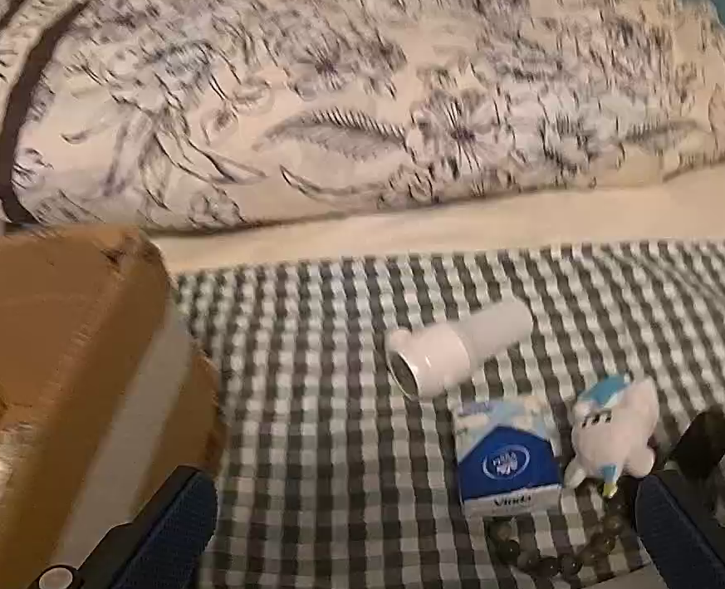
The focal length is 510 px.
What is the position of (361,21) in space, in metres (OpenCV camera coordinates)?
(-0.008, -0.288, 0.487)

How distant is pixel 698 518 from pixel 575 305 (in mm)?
312

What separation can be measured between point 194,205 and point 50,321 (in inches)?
8.46

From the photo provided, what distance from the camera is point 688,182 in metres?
0.506

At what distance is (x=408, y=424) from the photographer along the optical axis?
0.307 metres

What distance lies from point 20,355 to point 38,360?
1.8 cm

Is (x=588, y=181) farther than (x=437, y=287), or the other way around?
(x=588, y=181)

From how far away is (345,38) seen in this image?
18.29 inches

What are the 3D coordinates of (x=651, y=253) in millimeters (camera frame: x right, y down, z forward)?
(251, -39, 397)

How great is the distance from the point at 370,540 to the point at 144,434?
131mm

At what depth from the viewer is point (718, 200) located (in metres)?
0.473

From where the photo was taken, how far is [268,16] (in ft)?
1.562

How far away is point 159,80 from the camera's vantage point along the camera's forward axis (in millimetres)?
437

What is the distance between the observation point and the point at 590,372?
1.048 feet

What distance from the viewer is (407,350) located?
0.311 meters

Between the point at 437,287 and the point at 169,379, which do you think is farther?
the point at 437,287

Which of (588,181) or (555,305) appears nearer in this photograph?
(555,305)

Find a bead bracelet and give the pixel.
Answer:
(565, 547)
